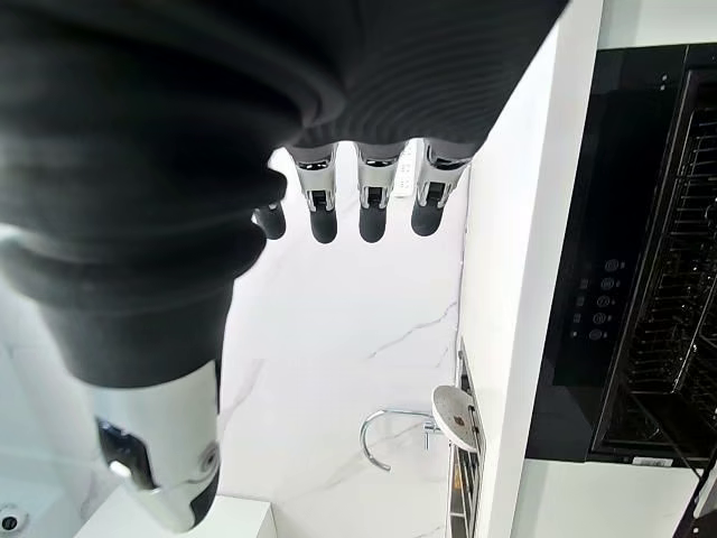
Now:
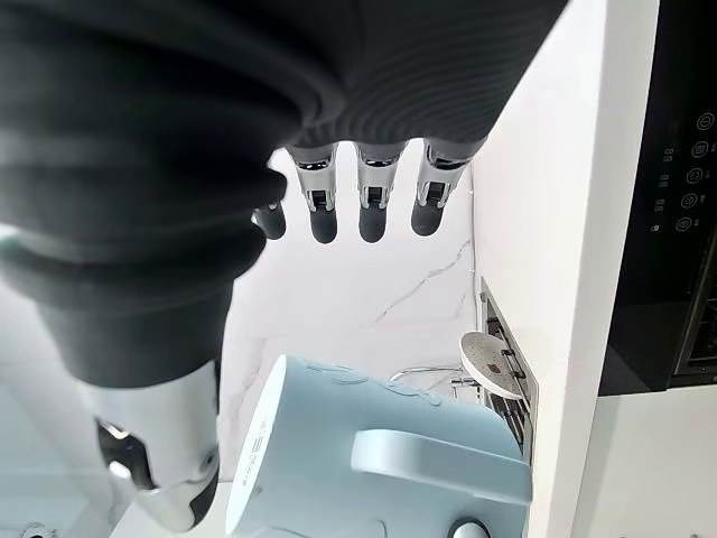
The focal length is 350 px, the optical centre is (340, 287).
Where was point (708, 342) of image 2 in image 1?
[618, 428]
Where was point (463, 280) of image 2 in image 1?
[446, 336]
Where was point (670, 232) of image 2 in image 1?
[585, 338]
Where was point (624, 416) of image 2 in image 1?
[551, 482]
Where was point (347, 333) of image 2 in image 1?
[337, 367]
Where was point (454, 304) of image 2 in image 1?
[436, 356]
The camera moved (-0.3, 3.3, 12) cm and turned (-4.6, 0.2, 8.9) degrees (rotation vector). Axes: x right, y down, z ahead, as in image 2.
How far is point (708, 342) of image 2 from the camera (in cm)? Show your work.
Same point in image 1: (618, 428)
Lens distortion: small
With the camera's turn undone = (618, 428) rotated by (4.6, -0.2, -8.9) degrees = (625, 353)
Parallax in x = 625 - 708 = -83 px
Pixels from centre = 625 - 340 = 285 px
Depth = (focal length * move right - pixels from centre * move ahead) / parallax = (350 * (-0.3) - 285 * 12) / (-83) = (-105 - 3420) / (-83) = -3525 / (-83) = 42.5 cm
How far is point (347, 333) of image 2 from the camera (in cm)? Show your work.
Same point in image 1: (337, 367)
Lens distortion: small
With the camera's turn undone = (337, 367) rotated by (4.6, -0.2, -8.9) degrees = (346, 338)
Parallax in y = 338 - 333 = 5 px, too small to triangulate
Estimated depth: about 111.0 cm
